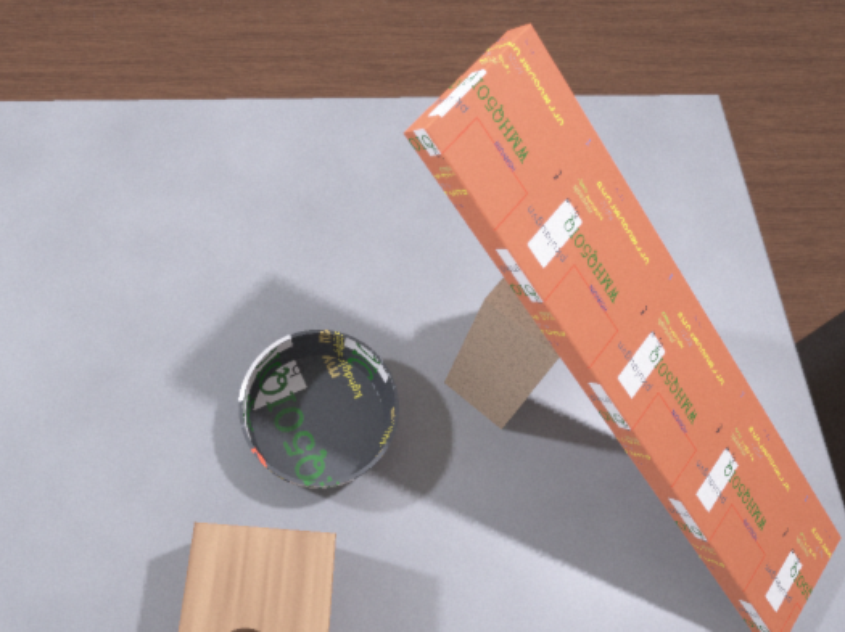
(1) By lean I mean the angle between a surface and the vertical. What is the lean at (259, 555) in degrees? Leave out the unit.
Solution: 90
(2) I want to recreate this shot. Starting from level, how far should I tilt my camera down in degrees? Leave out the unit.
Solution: 66
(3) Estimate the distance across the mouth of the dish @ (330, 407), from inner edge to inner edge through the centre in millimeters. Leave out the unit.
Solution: 60
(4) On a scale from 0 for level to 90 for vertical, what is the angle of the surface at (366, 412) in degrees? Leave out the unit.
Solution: 0
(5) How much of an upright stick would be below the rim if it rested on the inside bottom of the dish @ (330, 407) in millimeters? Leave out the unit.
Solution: 19
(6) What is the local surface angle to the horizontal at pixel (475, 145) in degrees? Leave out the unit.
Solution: 37
